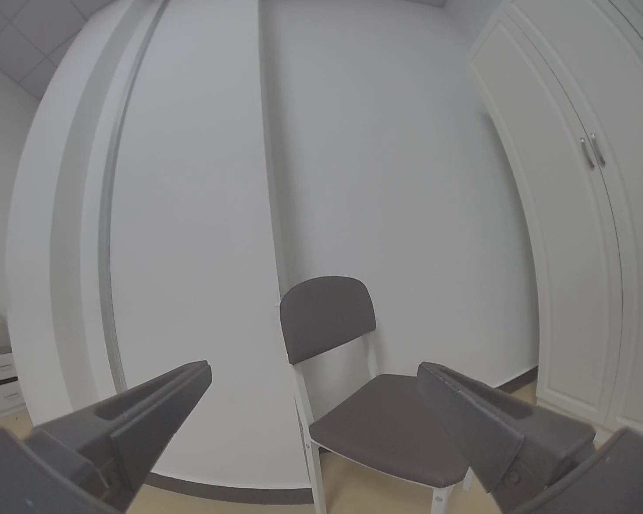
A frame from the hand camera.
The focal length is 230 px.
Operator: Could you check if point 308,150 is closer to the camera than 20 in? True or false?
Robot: False
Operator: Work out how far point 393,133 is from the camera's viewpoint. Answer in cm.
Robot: 99.4 cm, roughly.
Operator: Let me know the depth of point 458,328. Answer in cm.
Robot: 92.6 cm or so.
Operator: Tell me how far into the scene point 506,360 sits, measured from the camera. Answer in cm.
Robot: Looks like 92.5 cm.
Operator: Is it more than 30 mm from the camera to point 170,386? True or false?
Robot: True
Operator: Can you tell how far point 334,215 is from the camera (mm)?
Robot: About 942 mm from the camera.
